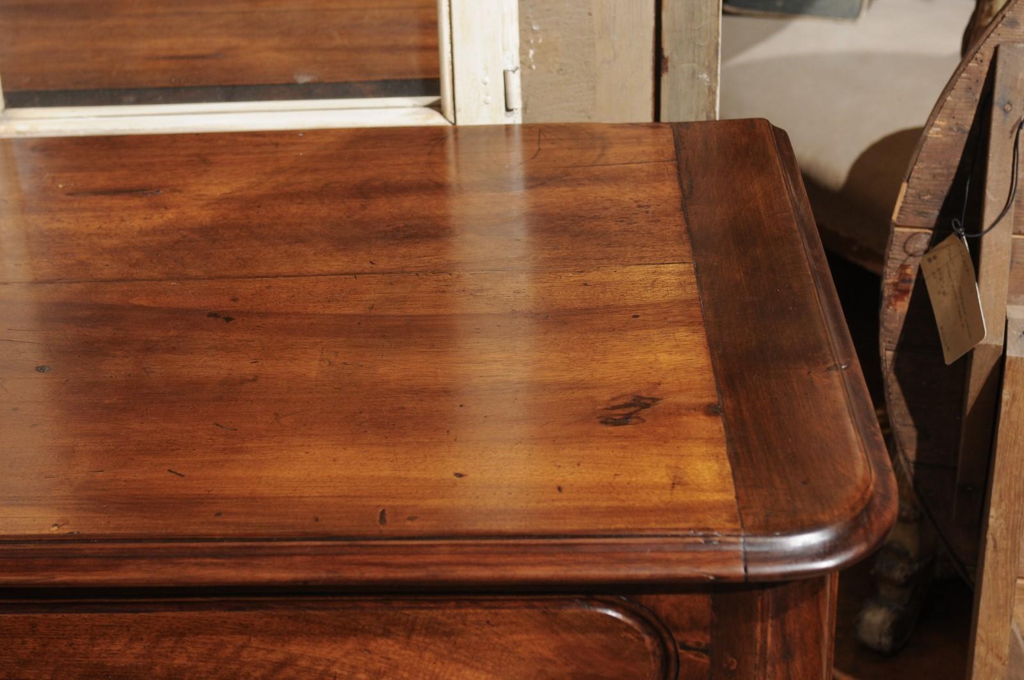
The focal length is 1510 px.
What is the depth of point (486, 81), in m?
1.073
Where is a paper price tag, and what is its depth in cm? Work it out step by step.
Location: (953, 297)
Edge pixels: (945, 238), (962, 354)
Size in pixels = √((962 - 945)² + (354 - 238)²) = 117 px
True size ≈ 8.0 cm
Distance = focal length × true size / size in pixels = 1510 × 8.0 / 117 = 103.2 cm
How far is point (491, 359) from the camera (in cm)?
76.6
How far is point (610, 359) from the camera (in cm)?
75.9
